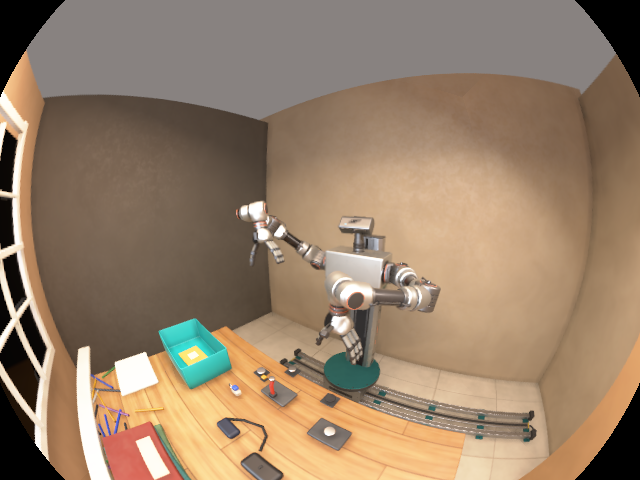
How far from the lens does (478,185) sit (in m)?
1.20

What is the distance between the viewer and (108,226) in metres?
1.08

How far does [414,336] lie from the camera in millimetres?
1635

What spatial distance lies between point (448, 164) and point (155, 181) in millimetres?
2388

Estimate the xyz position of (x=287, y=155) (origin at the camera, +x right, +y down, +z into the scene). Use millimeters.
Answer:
(-361, -939, 2201)

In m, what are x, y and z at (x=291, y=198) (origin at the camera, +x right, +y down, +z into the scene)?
(-0.309, -0.450, 2.248)

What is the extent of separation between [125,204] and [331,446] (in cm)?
202.9

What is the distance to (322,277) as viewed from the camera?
7.055ft

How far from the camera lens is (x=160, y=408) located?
0.46 metres

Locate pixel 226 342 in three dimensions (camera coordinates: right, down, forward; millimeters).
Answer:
(-519, 569, 999)

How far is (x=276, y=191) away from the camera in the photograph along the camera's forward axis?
2370 mm

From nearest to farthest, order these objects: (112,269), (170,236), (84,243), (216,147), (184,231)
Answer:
(84,243) → (112,269) → (170,236) → (184,231) → (216,147)

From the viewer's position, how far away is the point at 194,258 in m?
1.80

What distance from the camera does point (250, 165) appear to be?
7.303 feet

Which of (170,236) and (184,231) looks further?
(184,231)

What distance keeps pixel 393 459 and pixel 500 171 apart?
5.707 ft

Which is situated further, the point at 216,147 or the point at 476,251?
the point at 216,147

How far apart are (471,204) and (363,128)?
3.602 feet

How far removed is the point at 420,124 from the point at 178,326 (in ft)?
7.00

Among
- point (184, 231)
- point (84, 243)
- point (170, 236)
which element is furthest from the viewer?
point (184, 231)

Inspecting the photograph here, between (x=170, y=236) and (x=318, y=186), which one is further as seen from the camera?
(x=318, y=186)

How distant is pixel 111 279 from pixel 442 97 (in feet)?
10.05

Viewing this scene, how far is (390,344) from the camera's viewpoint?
1.78 metres
